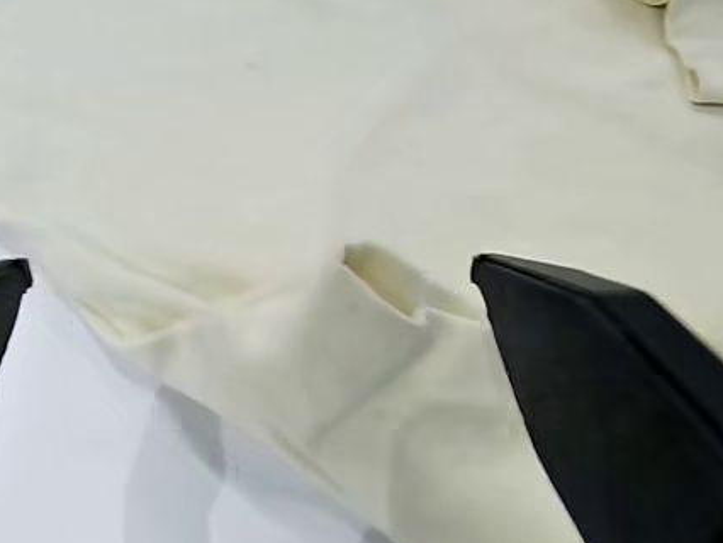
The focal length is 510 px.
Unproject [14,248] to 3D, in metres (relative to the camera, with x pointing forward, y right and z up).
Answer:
(0.169, -0.124, 0.008)

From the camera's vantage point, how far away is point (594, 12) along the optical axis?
0.266 meters

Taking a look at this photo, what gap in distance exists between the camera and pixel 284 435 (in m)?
0.130

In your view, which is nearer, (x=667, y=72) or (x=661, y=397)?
(x=661, y=397)

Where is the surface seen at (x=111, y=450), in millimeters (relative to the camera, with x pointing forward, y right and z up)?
(133, -68, -49)

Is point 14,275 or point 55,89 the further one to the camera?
point 55,89

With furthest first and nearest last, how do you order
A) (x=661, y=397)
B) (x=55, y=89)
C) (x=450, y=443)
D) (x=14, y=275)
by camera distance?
(x=55, y=89) > (x=450, y=443) > (x=14, y=275) > (x=661, y=397)

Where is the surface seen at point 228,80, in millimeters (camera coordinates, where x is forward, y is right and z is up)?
(233, -62, 89)

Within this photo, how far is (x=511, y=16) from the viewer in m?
0.266

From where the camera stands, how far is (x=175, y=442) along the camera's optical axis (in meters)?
0.134

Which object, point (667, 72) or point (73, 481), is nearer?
point (73, 481)

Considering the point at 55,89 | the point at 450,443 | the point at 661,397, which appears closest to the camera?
the point at 661,397

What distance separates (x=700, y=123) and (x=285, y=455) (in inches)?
8.02

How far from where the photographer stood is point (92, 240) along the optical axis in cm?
16.9

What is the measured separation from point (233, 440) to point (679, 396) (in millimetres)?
104

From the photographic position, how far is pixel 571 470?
0.075 m

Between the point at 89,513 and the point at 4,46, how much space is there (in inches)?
9.49

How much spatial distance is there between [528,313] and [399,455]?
0.057 m

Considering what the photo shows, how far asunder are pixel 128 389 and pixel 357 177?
109mm

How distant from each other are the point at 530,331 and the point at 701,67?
21.3 cm

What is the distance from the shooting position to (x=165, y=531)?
0.124m

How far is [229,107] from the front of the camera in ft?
0.721

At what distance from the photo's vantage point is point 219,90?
22.7cm
